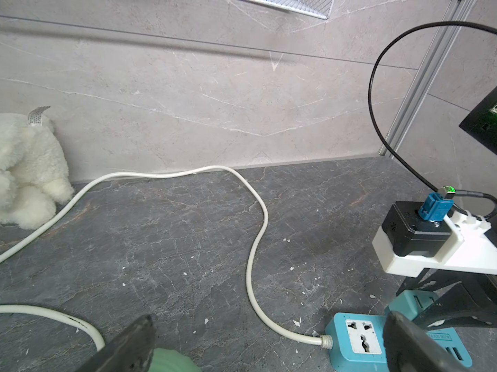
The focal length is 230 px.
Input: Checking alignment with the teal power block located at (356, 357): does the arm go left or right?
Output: Right
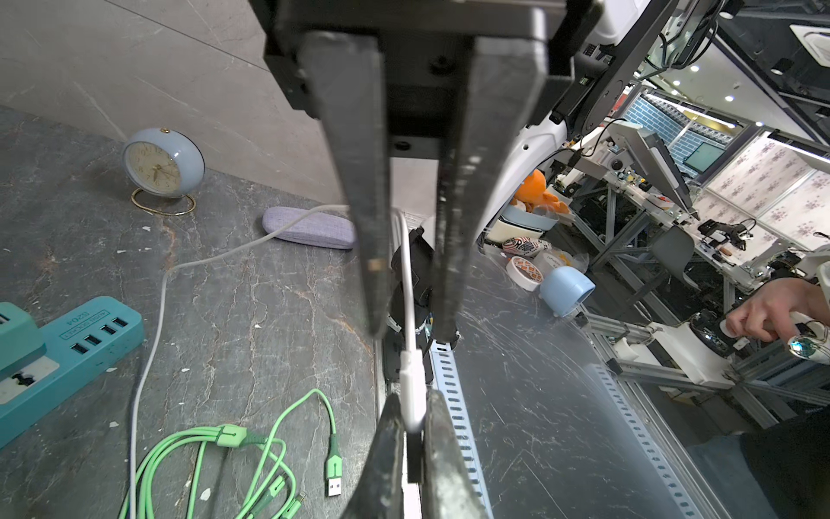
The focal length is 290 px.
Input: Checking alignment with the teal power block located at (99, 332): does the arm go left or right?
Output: Left
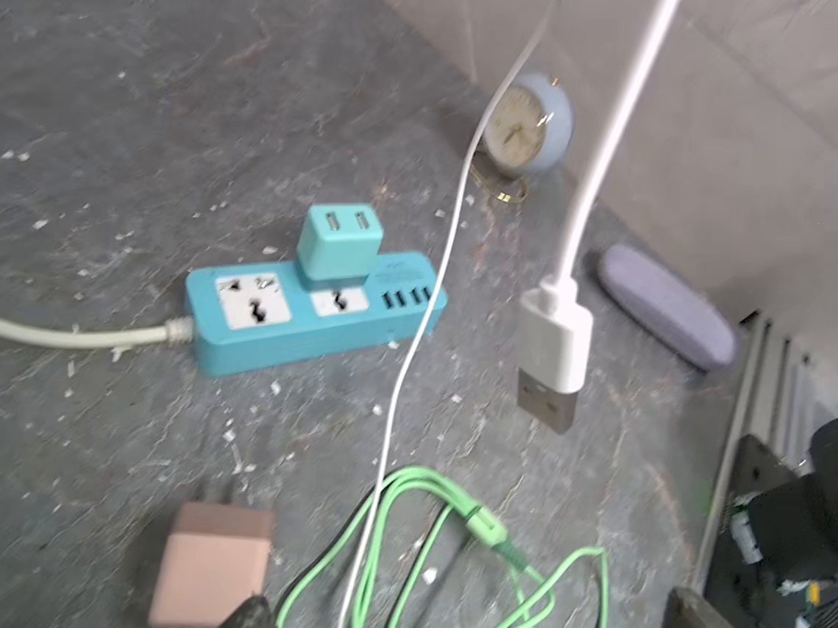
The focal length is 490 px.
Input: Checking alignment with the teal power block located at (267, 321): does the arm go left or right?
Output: Left
